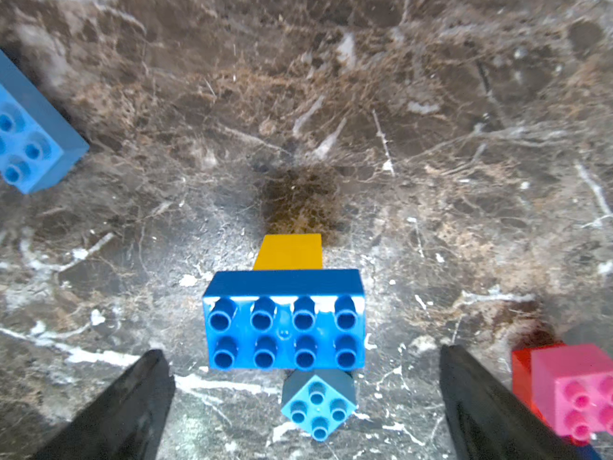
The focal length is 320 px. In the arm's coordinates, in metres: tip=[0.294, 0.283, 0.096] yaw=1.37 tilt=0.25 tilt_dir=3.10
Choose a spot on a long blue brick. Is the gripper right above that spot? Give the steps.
Long blue brick: at (283, 318)
Going straight down, the gripper lands at: (309, 314)
Offset right in the image ~ -0.010 m
Offset up in the image ~ -0.004 m
Image right, in the arm's axes = (cos(yaw), sin(yaw)) = (cos(1.37), sin(1.37)) = (0.199, 0.980)
Image up, in the arm's axes = (-sin(yaw), cos(yaw)) = (-0.980, 0.199)
Move = offset right * image right + offset up * image up = -0.010 * (0.199, 0.980) + (-0.004) * (-0.980, 0.199) = (0.002, -0.011) m
Target = tip + move = (0.294, 0.283) + (0.002, -0.011) = (0.296, 0.272) m
Distance to move = sqrt(0.002**2 + (-0.011)**2) = 0.011 m
Lined up (within 0.02 m)? 0.011 < 0.02, so yes
